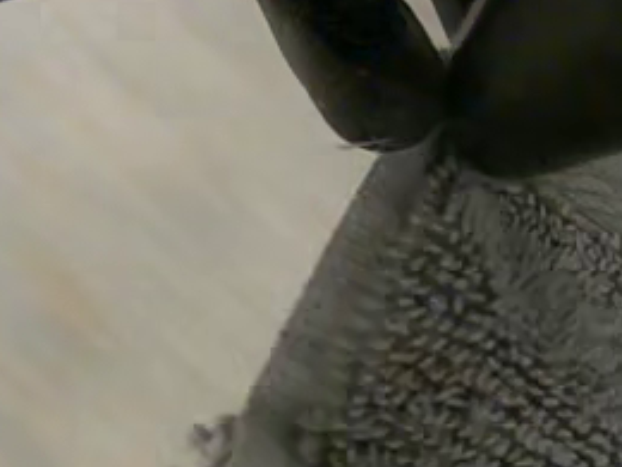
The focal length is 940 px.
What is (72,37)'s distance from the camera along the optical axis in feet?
1.833

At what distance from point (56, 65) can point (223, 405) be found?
0.715ft

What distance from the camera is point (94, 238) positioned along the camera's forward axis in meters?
0.534

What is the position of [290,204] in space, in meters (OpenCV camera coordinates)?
(-0.011, -0.017, 0.548)

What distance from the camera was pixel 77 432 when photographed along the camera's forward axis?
1.677 ft

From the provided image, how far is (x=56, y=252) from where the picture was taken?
53.1 cm

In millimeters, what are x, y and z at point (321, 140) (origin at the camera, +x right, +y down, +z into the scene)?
(7, -55, 558)

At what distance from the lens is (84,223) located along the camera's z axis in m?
0.536

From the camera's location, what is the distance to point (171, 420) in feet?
1.692

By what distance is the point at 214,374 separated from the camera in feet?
1.716

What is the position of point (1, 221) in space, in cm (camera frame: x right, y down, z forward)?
(-17.0, -0.6, 53.2)

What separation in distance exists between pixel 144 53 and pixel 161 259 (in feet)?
0.405

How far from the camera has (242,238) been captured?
54.1 centimetres

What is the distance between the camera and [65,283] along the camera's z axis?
20.78 inches
